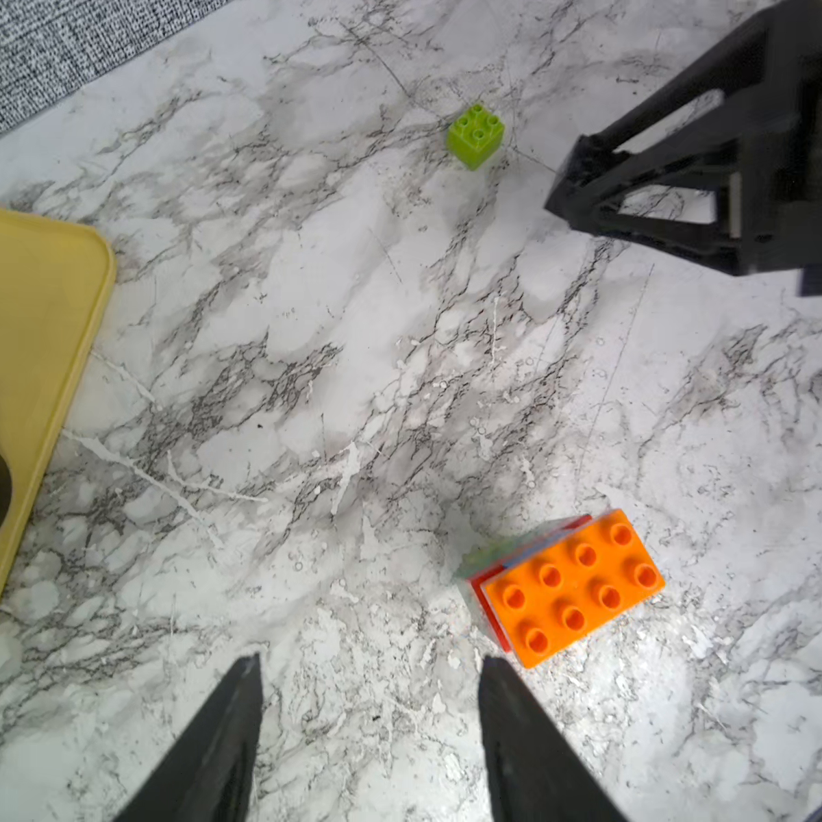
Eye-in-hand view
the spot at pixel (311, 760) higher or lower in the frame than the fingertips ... lower
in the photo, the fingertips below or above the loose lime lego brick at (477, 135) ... below
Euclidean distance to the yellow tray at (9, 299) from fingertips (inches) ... 14.6
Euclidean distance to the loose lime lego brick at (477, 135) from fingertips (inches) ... 14.0
